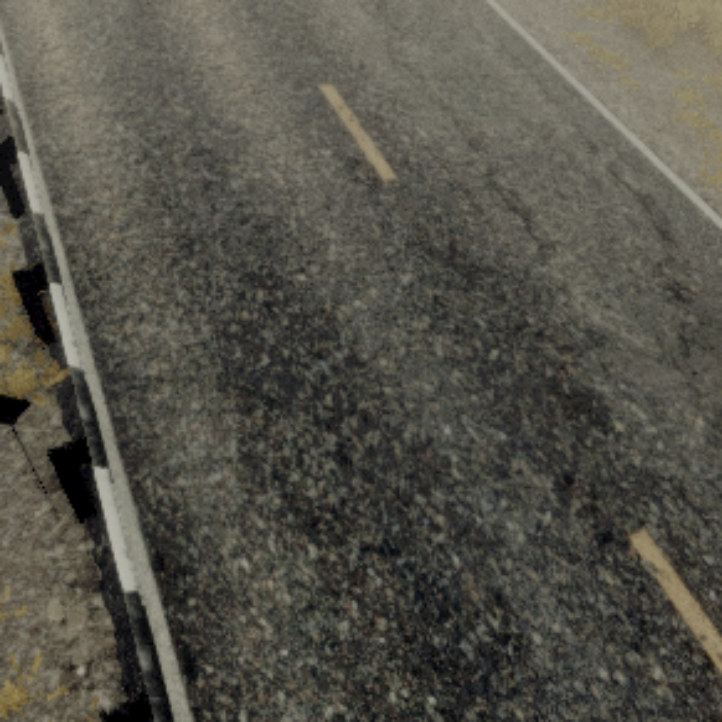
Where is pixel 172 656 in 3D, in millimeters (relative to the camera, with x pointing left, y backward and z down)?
(1258, -5730, 2062)

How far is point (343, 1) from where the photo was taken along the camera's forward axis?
12.7m

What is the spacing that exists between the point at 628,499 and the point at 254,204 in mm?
5189

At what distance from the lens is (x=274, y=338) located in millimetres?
7726

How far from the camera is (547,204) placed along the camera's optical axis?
30.4 feet

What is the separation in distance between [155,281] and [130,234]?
2.64ft

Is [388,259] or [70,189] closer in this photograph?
[388,259]

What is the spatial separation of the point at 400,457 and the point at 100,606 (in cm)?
250

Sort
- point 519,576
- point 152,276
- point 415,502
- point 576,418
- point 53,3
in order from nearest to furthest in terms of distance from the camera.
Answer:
point 519,576 < point 415,502 < point 576,418 < point 152,276 < point 53,3

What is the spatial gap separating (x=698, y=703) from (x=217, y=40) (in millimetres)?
10237

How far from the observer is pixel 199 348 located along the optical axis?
7.67 m

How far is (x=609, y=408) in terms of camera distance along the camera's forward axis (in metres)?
7.09

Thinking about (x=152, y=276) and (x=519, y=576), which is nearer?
(x=519, y=576)

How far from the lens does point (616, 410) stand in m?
7.07

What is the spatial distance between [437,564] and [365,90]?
23.1 ft

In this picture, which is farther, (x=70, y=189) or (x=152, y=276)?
(x=70, y=189)

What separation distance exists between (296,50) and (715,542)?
871cm

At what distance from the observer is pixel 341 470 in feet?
21.9

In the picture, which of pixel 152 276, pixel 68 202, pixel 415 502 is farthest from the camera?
pixel 68 202

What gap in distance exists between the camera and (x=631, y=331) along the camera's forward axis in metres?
7.80

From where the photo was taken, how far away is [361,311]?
795 cm

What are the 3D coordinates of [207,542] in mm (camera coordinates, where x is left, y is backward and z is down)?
(1122, -6309, 1400)

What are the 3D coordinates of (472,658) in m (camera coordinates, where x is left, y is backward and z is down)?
(-0.82, -5.54, 2.13)
